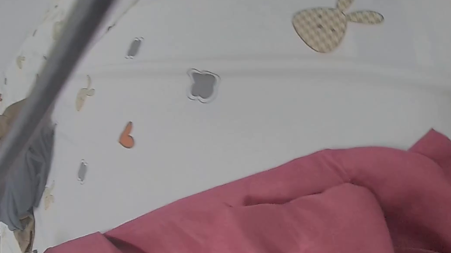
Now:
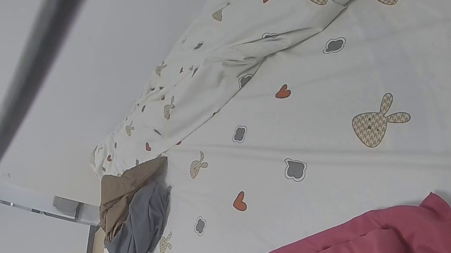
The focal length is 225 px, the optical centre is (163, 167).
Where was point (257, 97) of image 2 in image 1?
[161, 1]
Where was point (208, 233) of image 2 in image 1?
[91, 180]
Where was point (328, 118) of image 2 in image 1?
[256, 15]
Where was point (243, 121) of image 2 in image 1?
[141, 31]
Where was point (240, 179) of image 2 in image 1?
[129, 106]
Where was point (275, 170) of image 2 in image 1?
[175, 89]
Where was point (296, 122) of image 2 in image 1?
[210, 23]
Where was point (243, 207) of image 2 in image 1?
[130, 142]
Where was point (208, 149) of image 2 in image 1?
[96, 71]
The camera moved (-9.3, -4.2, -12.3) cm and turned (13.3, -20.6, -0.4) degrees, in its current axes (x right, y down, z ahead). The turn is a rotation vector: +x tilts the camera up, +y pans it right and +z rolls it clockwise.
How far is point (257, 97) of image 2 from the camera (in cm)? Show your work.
Match in image 1: (161, 1)
Lens distortion: too large to triangulate
Estimated depth ≈ 49.7 cm
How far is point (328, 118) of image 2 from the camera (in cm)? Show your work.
Match in image 1: (256, 15)
Lens distortion: too large to triangulate
Estimated depth ≈ 32.0 cm
